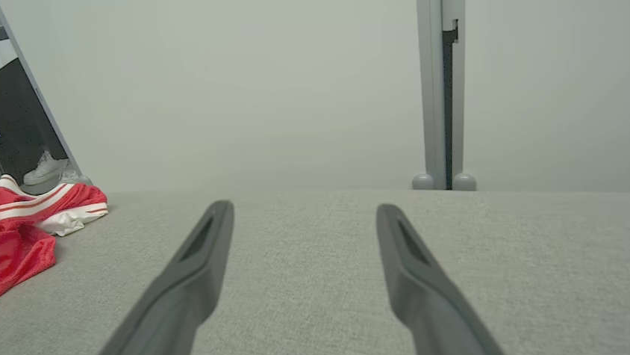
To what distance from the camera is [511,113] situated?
57.3cm

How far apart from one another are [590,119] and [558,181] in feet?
0.35

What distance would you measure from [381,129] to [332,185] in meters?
0.16

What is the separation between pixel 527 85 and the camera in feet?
1.80

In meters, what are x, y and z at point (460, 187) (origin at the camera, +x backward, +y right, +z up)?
(-0.648, 0.256, -0.017)

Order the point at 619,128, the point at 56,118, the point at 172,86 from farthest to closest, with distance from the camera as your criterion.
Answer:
the point at 56,118 > the point at 172,86 > the point at 619,128

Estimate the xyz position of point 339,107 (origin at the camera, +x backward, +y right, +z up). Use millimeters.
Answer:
(-668, 43, 126)

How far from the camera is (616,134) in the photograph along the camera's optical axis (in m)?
0.53

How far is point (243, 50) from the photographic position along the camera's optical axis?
683mm

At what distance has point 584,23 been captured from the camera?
1.605ft

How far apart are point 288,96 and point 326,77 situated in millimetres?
86

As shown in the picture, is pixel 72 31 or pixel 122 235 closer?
pixel 122 235

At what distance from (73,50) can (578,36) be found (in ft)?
3.22

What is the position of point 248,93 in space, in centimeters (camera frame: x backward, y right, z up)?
(-72.1, -13.0, 16.4)

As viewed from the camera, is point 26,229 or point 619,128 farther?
point 619,128

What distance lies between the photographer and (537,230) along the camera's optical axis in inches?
11.56

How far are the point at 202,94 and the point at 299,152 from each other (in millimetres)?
238

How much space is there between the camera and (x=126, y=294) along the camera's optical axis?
0.31 meters

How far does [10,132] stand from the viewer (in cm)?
170.5

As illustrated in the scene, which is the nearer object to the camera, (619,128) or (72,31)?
(619,128)

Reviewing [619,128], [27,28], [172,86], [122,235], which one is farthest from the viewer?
[27,28]

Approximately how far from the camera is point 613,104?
1.695 feet

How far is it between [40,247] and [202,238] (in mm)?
409
